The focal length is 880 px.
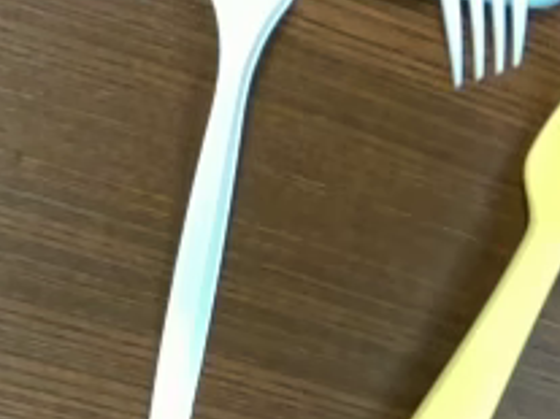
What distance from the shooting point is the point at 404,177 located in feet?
0.78

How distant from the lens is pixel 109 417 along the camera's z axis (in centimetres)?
20.9

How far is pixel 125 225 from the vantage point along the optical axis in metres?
0.22

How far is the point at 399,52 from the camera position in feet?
0.79

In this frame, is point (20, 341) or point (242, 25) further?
point (242, 25)

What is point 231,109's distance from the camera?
8.79 inches

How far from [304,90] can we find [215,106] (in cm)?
2.5

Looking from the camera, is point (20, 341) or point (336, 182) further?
point (336, 182)

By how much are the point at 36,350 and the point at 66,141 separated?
52mm

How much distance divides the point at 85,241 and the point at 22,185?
0.067 ft

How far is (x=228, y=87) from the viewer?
0.22 meters

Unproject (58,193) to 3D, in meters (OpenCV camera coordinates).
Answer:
(-0.054, -0.004, 0.212)

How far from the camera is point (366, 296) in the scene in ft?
0.76

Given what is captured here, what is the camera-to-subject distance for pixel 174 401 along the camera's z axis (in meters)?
0.21

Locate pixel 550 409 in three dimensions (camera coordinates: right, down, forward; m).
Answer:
(0.071, 0.054, 0.243)

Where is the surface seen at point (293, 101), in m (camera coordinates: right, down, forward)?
(0.002, -0.027, 0.232)

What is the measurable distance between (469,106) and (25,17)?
4.58 inches

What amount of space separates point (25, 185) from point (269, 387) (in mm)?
79

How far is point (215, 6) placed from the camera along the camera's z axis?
8.97 inches

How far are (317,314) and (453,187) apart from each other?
0.162ft
